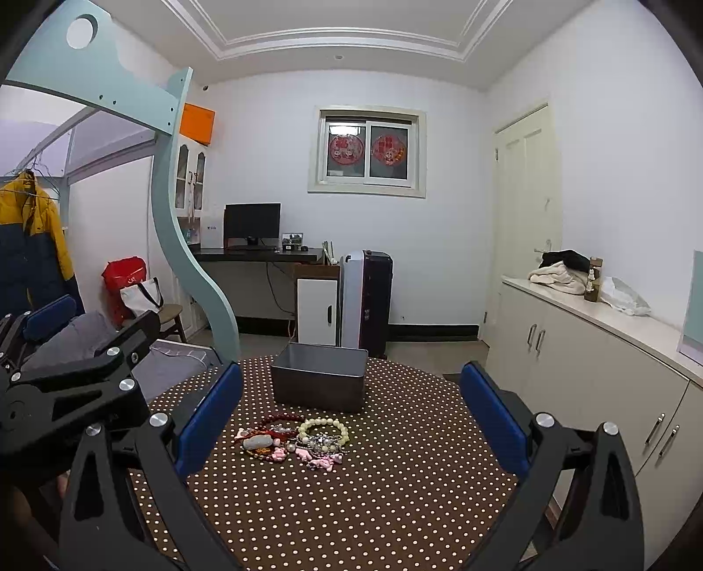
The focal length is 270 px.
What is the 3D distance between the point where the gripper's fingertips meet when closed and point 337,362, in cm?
34.5

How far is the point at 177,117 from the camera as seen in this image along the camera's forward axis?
0.724 metres

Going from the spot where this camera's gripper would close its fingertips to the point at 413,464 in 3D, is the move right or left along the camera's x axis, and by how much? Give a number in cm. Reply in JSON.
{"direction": "right", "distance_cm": 7.5}

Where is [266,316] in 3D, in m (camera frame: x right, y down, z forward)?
(-0.776, 0.265, 2.417)

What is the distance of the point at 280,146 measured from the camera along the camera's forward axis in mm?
2126

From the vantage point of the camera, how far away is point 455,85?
78.57 inches

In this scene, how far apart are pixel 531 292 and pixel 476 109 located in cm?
208.1

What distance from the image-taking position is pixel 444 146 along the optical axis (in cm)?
214.4

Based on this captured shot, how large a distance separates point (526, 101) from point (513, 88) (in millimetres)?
277

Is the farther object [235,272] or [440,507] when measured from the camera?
[235,272]

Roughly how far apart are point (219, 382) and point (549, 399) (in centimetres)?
118.1

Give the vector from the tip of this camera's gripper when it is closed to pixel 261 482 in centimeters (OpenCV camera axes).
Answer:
(-10.1, 18.2, 10.4)

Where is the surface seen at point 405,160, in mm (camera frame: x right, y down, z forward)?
(494, -1145, 2237)

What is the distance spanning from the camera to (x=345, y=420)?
0.363 meters

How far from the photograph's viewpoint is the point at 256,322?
7.865 feet

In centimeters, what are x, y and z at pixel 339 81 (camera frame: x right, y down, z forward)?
(-10.7, -191.8, 200.3)

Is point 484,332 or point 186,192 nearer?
point 186,192

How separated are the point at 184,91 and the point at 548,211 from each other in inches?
82.86

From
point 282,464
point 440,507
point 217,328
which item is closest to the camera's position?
point 440,507

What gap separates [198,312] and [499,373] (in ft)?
7.878

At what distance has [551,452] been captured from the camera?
0.050 m

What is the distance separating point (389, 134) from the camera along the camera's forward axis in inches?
86.15

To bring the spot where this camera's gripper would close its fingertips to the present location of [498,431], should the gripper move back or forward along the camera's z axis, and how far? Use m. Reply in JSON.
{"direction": "back", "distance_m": 0.055}

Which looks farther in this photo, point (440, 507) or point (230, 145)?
point (230, 145)

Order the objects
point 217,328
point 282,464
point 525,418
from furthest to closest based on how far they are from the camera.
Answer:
point 217,328, point 282,464, point 525,418

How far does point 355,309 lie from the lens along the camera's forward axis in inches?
73.20

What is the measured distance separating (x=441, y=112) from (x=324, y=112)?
1.088 meters
